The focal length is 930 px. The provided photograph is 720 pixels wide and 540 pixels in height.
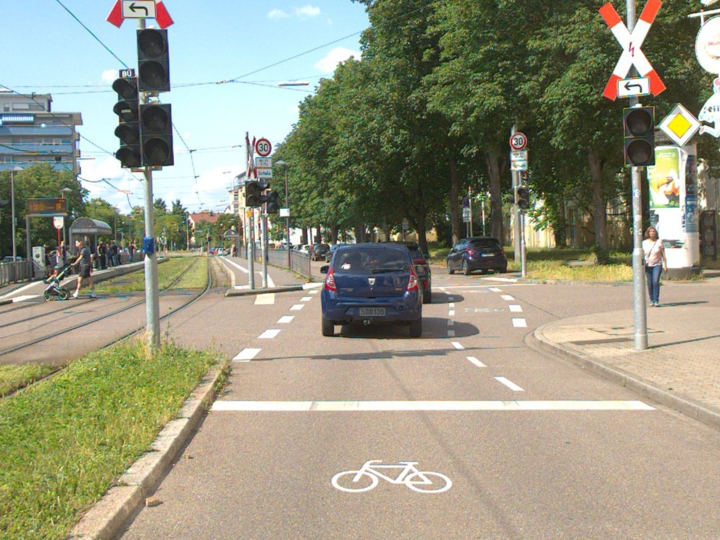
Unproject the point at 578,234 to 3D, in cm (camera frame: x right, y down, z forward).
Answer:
(1850, -283, 7798)

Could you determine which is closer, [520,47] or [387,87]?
[520,47]

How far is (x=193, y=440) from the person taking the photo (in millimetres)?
7136

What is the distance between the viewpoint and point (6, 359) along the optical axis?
509 inches

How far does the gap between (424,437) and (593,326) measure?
8766 mm

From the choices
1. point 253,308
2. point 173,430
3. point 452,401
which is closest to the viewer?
point 173,430

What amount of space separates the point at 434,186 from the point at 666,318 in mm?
37544

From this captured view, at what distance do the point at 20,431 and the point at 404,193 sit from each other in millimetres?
53963

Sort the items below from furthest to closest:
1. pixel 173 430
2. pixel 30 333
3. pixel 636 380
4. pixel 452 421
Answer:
1. pixel 30 333
2. pixel 636 380
3. pixel 452 421
4. pixel 173 430

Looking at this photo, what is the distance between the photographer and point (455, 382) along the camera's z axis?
33.7 ft

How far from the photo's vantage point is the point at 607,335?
46.1 ft

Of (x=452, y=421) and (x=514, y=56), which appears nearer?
(x=452, y=421)

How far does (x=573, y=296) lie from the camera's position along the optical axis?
75.9ft

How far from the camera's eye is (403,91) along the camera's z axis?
139ft

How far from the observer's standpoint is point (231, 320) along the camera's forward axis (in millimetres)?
18551

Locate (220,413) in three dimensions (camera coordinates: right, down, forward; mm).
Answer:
(-1241, 1216, 8336)

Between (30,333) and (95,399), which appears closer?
(95,399)

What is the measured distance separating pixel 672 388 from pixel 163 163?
6543mm

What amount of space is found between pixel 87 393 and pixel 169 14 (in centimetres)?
511

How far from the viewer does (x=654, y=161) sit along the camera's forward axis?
91.2 feet

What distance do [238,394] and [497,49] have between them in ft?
80.0

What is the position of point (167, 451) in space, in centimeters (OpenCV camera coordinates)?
(-132, 118, 641)

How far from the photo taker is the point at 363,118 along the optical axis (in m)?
45.3
